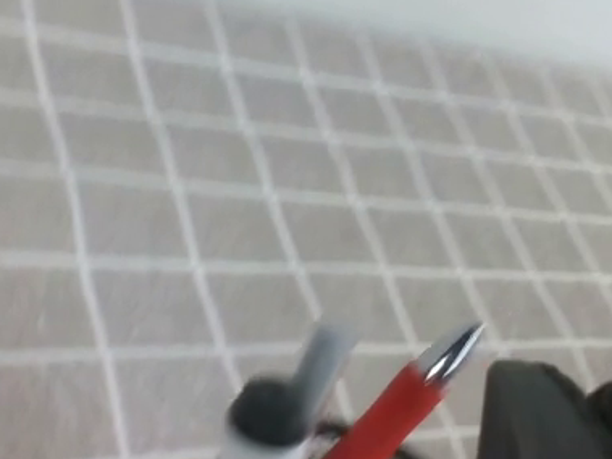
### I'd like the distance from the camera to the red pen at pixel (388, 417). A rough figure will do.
around 232 millimeters

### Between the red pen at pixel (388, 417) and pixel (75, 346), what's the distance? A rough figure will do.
around 144 millimeters

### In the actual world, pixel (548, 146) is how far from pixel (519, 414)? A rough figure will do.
around 488 millimeters

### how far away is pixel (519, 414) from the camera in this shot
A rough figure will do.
around 100 millimeters

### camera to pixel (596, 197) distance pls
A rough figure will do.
around 562 millimeters

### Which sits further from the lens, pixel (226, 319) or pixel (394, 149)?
pixel (394, 149)

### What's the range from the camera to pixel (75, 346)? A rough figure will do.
around 336 millimeters

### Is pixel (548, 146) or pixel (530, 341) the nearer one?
pixel (530, 341)

